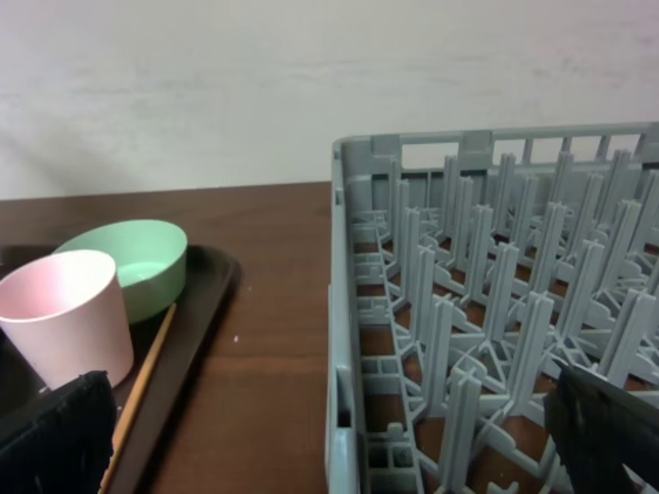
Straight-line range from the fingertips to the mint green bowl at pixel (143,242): thirty-eight centimetres.
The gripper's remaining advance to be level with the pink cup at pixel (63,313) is fourteen centimetres.
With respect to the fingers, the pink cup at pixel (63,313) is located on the left.
